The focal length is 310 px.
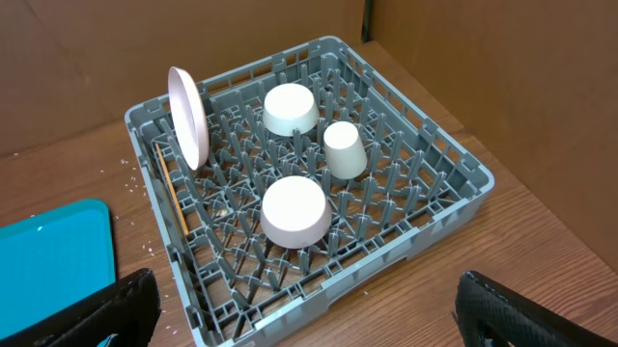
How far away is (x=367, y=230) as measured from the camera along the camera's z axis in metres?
0.544

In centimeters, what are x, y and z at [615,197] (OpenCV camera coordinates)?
(45.3, 3.6, 45.5)

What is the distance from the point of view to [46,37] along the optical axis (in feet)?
1.828

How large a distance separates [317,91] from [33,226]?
61.9 cm

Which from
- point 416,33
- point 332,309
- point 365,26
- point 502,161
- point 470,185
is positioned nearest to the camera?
point 332,309

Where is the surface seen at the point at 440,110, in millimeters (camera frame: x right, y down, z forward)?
(308, -142, 716)

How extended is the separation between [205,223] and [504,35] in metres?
0.604

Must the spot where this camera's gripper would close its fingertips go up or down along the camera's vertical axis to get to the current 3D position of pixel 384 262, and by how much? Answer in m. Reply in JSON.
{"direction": "down", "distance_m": 0.098}

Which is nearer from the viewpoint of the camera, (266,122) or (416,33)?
(266,122)

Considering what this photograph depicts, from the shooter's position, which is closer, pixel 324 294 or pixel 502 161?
pixel 324 294

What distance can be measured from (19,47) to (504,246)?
36.02 inches

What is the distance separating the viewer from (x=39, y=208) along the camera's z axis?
60.9 cm

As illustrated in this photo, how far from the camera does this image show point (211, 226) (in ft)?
1.811

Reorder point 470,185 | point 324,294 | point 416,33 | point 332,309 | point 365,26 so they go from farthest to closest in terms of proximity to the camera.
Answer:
point 365,26, point 416,33, point 470,185, point 332,309, point 324,294

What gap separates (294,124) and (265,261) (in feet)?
0.848

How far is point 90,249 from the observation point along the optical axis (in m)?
0.551

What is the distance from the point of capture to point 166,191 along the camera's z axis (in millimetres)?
594

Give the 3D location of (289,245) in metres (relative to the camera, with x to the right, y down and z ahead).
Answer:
(-0.026, 0.111, 0.477)

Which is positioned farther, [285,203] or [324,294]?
[285,203]

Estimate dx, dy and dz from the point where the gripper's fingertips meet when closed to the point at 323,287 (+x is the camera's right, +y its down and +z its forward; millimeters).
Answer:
(22, 113, 306)

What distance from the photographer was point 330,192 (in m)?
0.570

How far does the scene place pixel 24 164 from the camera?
676 mm

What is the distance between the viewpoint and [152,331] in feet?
0.303

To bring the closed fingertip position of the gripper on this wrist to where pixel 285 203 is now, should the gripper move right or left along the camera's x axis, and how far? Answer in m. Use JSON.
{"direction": "left", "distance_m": 0.032}

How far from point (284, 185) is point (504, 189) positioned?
0.419 m

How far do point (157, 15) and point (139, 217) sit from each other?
0.392 m

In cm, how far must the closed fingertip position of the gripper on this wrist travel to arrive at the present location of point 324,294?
34.6
